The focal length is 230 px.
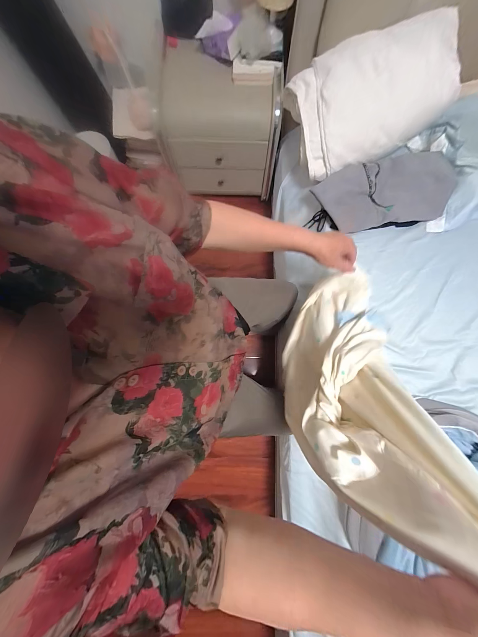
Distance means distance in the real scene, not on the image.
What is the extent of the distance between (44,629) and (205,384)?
0.217m

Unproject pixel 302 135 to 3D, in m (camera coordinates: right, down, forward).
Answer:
(0.190, -0.548, 0.680)

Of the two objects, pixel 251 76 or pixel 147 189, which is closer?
pixel 147 189

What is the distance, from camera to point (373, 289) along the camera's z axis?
26.20 inches

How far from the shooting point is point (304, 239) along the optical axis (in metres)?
0.408

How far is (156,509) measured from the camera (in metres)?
0.229

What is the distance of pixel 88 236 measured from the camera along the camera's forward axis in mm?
193

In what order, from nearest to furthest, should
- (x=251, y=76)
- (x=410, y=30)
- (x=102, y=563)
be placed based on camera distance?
1. (x=102, y=563)
2. (x=410, y=30)
3. (x=251, y=76)

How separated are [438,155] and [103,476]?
100.0cm

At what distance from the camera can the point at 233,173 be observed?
1.004 meters

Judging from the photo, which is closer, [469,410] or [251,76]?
[469,410]

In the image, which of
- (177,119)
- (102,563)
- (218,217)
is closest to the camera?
(102,563)

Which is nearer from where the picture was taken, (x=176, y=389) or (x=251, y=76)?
(x=176, y=389)

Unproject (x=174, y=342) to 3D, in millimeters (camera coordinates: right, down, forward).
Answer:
(-82, 31, 292)

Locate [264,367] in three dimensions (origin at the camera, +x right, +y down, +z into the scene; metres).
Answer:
(0.120, 0.233, 1.087)

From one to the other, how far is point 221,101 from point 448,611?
125.3 centimetres

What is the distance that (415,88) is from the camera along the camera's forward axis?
571mm

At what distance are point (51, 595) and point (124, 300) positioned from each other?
0.223m

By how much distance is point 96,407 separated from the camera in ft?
0.679

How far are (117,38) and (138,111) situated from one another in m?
0.209

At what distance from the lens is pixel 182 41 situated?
2.831 ft

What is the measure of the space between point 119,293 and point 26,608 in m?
0.229

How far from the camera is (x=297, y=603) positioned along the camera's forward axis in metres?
0.215
